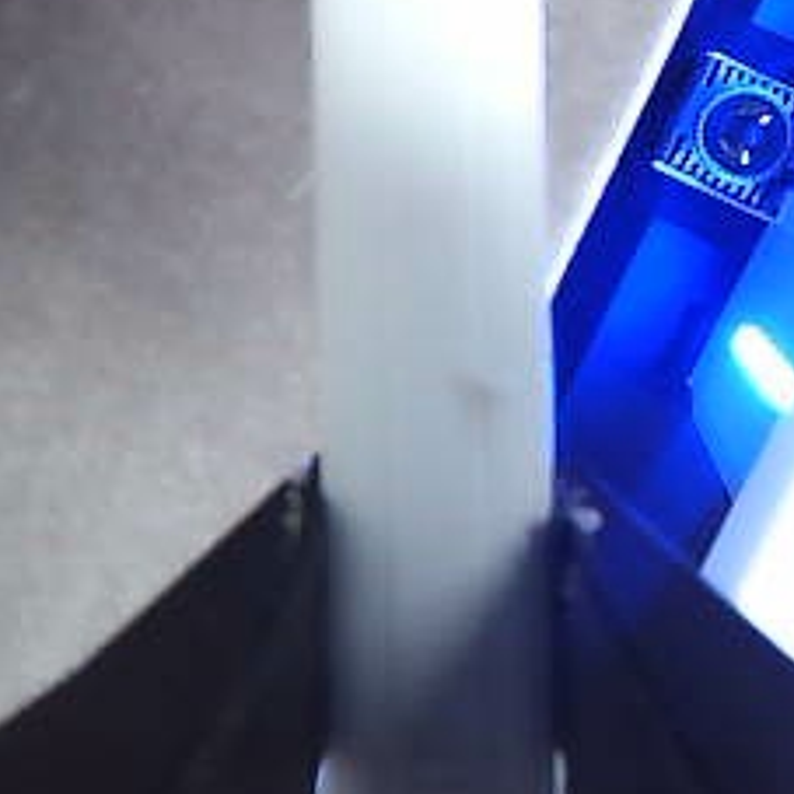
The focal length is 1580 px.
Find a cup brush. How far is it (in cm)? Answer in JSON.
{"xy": [421, 239], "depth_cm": 11.6}
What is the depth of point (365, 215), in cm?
11.6
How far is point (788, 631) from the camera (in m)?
0.263
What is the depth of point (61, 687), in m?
0.094
